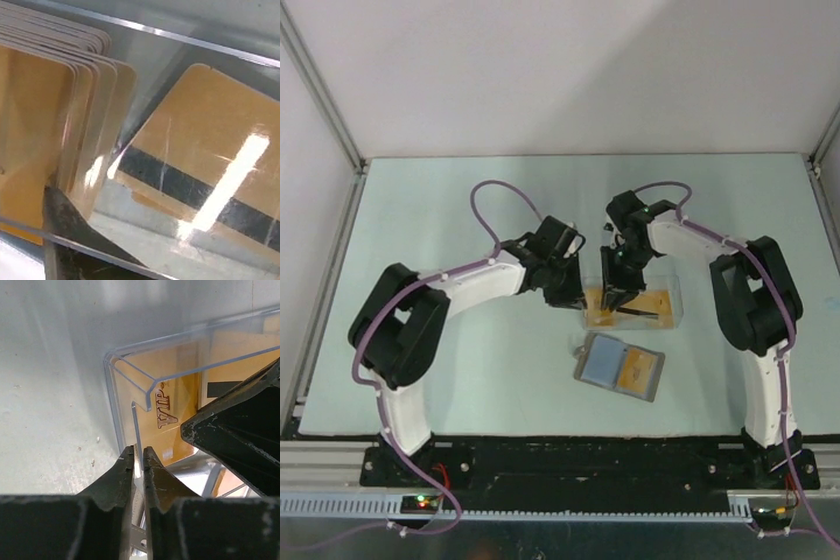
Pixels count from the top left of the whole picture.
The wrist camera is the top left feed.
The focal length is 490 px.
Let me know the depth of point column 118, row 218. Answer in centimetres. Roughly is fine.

18 centimetres

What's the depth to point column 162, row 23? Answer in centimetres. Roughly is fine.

12 centimetres

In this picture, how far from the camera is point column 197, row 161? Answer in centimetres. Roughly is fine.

15 centimetres

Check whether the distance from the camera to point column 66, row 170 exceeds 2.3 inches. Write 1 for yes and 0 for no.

1

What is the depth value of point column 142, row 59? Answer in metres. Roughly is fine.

0.13 metres

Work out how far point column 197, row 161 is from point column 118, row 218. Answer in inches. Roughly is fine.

2 inches

